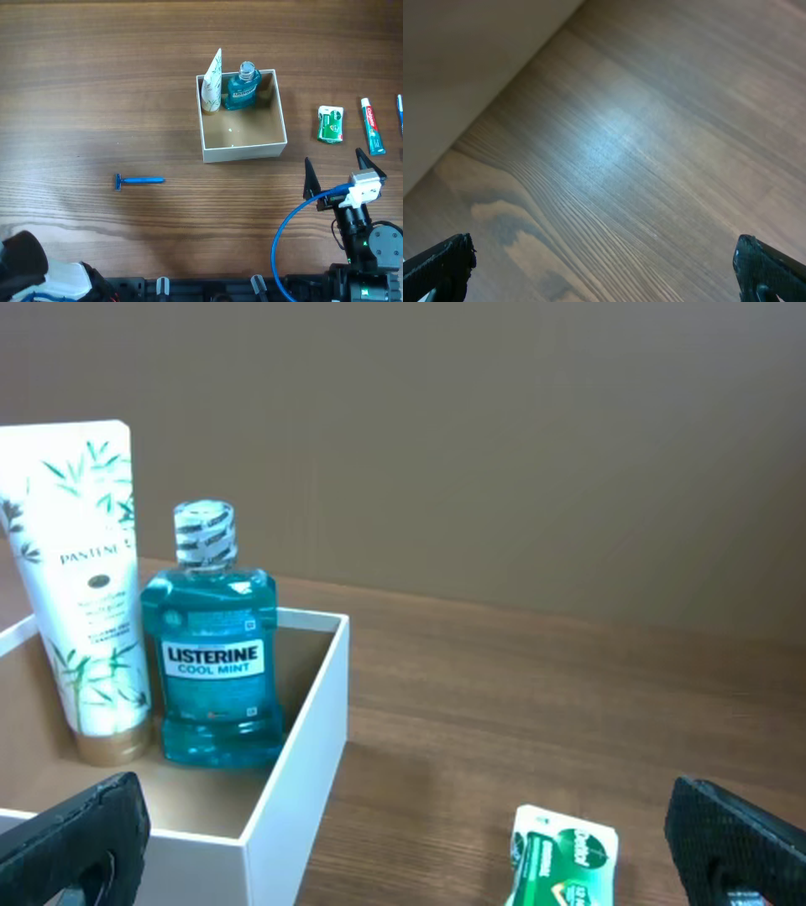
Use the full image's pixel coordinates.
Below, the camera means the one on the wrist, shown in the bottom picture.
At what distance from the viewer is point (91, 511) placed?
0.30 metres

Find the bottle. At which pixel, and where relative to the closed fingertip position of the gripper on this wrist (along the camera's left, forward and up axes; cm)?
(217,657), offset (11.2, 22.9, 0.2)

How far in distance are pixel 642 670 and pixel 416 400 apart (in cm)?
35.0

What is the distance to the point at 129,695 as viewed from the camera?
0.35 metres

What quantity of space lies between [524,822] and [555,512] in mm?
363

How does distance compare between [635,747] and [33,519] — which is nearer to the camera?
[33,519]

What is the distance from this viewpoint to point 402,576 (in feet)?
2.10

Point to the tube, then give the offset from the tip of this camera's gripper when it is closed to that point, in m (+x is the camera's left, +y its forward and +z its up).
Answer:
(88, 577), offset (0.179, 0.214, 0.049)

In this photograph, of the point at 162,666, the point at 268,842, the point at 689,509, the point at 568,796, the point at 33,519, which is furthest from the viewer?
the point at 689,509

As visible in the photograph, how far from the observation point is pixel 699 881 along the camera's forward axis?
85 mm

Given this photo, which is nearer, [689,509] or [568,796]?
[568,796]

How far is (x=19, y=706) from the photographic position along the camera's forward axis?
32.4 cm

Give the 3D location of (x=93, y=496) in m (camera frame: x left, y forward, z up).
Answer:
(0.169, 0.301, 0.059)

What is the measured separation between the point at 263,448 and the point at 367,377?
5.61 inches

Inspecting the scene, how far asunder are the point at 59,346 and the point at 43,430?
41.8cm

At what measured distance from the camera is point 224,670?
329mm

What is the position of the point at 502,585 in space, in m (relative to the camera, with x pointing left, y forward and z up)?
(-0.115, 0.621, 0.022)

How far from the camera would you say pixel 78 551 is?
30.2 cm

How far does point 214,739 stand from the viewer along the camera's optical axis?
0.35m
